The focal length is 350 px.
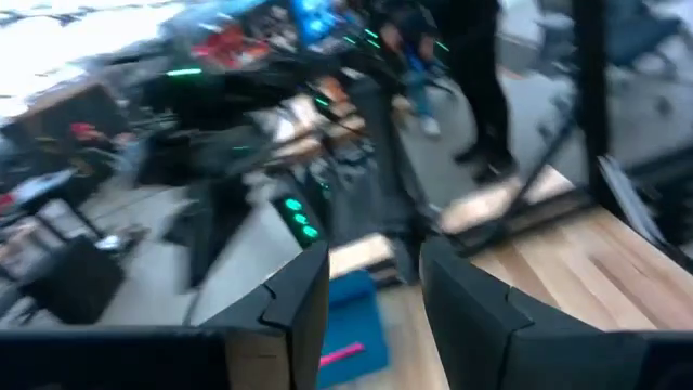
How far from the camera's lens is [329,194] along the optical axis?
2.682 meters

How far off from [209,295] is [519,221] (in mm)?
2535

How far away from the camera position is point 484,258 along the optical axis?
707 millimetres

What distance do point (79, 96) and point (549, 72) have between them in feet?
14.277

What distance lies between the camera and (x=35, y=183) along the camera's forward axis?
11.795ft

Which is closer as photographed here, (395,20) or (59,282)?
(395,20)

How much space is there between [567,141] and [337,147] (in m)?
1.227

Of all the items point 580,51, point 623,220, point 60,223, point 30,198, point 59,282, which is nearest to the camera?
point 580,51

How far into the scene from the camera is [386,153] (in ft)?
2.001

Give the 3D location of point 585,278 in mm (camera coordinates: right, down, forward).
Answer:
(399, 136, 586)

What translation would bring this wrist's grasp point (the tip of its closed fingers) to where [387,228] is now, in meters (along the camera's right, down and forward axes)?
(0.070, 0.043, 0.624)

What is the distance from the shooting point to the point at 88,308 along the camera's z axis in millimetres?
3091

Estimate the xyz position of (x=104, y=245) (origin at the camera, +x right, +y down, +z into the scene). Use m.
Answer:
(-2.645, 0.512, 3.759)

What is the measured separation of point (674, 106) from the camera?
2119 millimetres

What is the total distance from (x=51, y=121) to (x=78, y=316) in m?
2.088

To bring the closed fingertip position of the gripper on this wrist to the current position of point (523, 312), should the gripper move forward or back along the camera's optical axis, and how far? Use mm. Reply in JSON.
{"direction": "back", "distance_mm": 45}

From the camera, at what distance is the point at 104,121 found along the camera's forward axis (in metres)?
3.841

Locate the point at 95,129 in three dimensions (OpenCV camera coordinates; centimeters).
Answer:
(-280.4, -76.1, 384.7)

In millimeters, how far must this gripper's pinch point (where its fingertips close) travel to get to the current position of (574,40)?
589

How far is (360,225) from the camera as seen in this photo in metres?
2.309

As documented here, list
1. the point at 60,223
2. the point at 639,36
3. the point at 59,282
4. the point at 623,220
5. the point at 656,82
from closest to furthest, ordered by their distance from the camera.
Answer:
the point at 623,220 → the point at 639,36 → the point at 656,82 → the point at 59,282 → the point at 60,223

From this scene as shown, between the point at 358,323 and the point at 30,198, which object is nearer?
the point at 358,323

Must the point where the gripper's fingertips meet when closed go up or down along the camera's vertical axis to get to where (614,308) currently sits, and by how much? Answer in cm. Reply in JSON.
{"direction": "down", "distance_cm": 14.9}

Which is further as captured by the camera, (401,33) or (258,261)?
(258,261)

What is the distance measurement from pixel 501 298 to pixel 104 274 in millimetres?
4124

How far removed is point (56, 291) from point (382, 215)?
3.445 meters

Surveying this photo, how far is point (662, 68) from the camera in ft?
8.130
